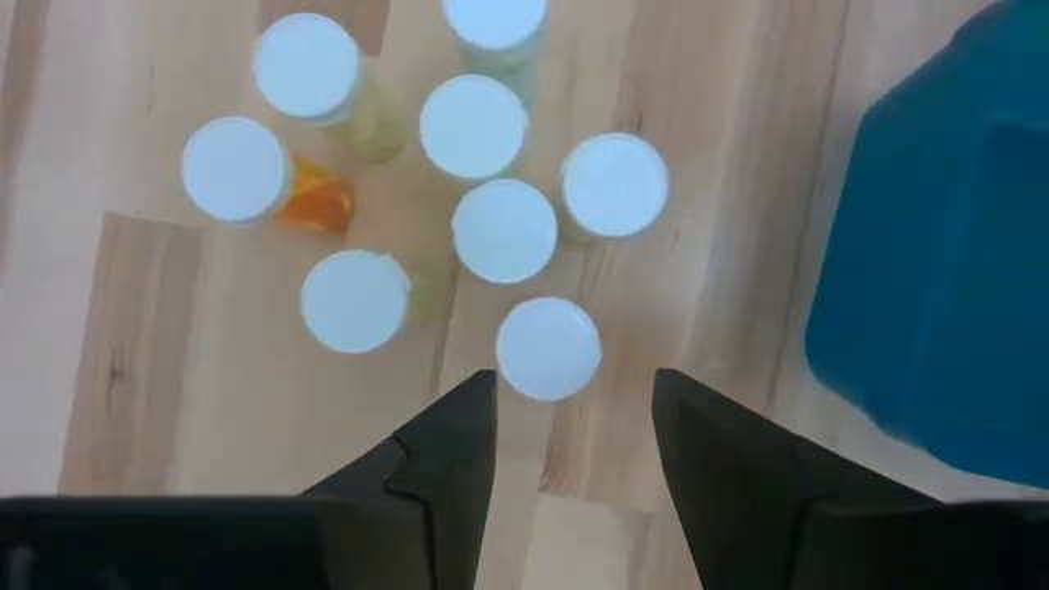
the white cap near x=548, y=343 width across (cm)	2.6
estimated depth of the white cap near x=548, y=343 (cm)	13.4
